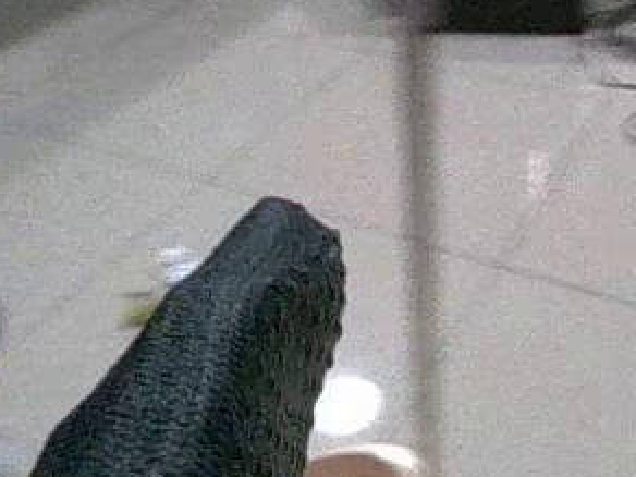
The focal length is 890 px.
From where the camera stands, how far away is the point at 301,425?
0.283 feet

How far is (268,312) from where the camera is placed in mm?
78

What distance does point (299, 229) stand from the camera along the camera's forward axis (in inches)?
3.94

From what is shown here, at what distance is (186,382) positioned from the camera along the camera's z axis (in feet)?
0.223

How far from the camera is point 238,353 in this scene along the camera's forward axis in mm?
71

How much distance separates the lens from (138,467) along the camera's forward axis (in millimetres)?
64

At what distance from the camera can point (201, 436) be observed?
65 millimetres
